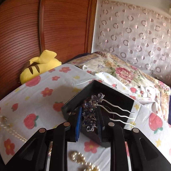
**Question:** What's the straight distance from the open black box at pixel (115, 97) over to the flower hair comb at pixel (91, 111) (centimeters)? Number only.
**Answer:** 11.4

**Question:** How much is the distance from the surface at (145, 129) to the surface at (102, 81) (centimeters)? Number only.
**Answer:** 24.1

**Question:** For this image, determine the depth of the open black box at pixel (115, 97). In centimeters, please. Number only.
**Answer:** 20.5

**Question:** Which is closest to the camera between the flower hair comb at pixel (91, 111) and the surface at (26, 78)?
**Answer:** flower hair comb at pixel (91, 111)

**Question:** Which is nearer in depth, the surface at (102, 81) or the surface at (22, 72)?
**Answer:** surface at (102, 81)

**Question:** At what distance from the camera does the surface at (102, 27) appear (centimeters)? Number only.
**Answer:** 163.1

